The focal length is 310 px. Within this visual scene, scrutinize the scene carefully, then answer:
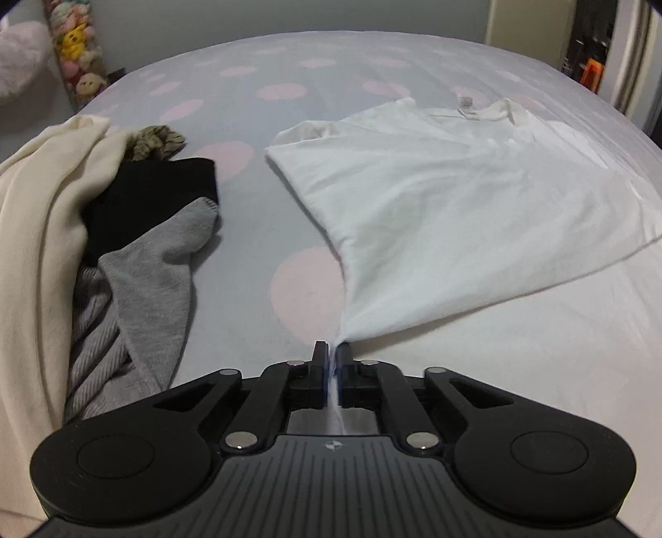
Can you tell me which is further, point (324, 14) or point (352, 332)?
point (324, 14)

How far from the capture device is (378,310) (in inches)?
6.63

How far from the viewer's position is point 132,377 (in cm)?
14.2

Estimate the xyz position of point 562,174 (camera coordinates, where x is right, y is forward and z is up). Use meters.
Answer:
(0.271, 0.276, 0.119)

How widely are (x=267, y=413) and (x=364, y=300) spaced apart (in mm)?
109

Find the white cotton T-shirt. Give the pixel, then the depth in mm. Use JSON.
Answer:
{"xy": [447, 215], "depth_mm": 218}

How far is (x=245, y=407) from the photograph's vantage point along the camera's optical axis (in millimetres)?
74

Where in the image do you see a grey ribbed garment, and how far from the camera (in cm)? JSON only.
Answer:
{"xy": [137, 298], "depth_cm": 15.2}

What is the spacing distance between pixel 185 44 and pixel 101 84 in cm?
49.2

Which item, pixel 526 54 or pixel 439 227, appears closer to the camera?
pixel 439 227

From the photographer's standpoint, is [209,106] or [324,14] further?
[324,14]

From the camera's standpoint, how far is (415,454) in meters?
0.057

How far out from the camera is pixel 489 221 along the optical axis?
0.716 feet

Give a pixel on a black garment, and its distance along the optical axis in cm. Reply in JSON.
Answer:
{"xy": [145, 199], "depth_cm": 19.7}

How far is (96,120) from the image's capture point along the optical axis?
244 millimetres

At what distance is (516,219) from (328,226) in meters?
0.156

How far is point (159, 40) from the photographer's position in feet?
3.346

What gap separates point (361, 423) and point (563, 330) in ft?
0.480

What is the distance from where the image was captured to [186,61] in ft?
1.981

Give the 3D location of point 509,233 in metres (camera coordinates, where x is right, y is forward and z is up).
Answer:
(0.137, 0.212, 0.033)

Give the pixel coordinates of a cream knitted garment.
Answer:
(37,232)
